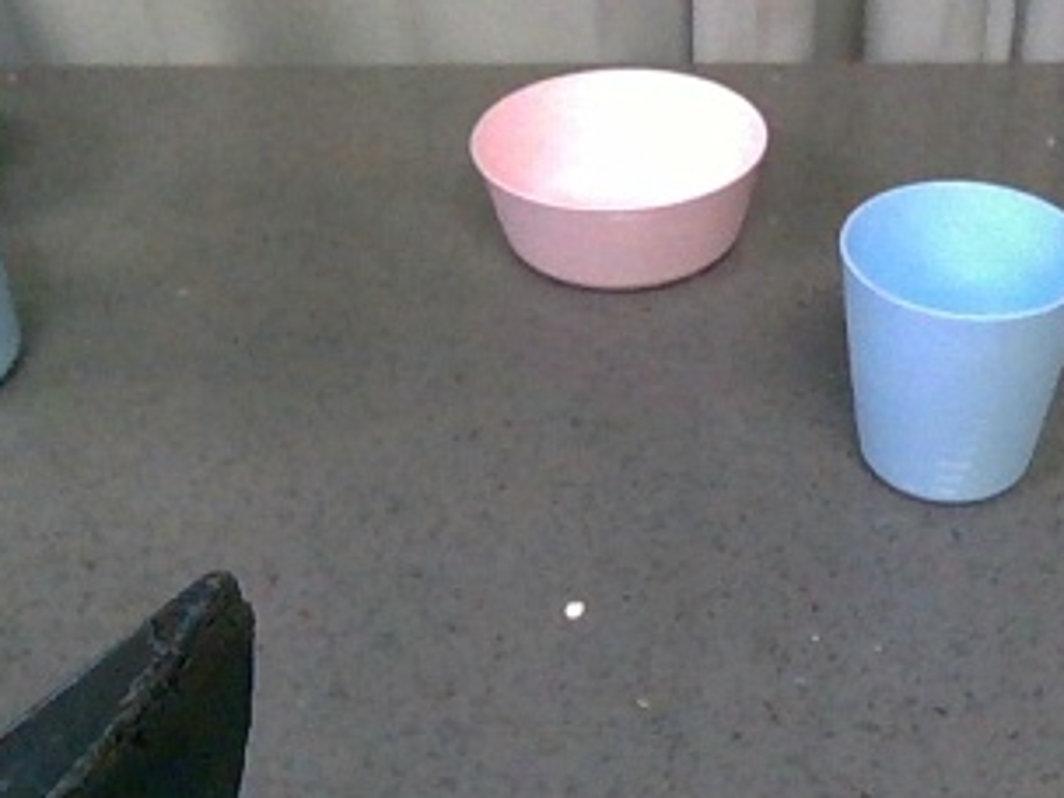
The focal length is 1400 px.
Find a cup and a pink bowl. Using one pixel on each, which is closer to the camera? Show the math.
Cup: pixel (967, 274), depth ~ 47.3 cm
Pink bowl: pixel (617, 169), depth ~ 63.9 cm
Comparison: 47.3 < 63.9
Answer: cup
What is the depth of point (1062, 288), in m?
0.44
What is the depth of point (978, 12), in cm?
73.7
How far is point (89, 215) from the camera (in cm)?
62.7
